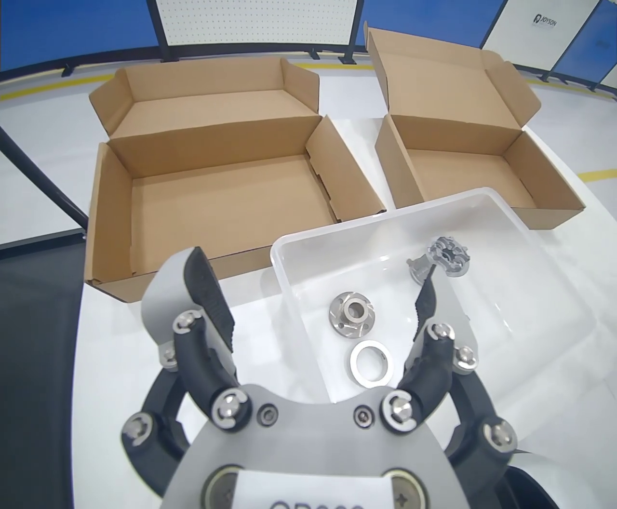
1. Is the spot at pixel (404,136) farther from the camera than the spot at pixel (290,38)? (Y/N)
N
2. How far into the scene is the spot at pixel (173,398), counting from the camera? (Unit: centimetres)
8.0
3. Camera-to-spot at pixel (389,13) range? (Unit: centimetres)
149.5
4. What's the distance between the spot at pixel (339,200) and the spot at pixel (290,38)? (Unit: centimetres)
187.4
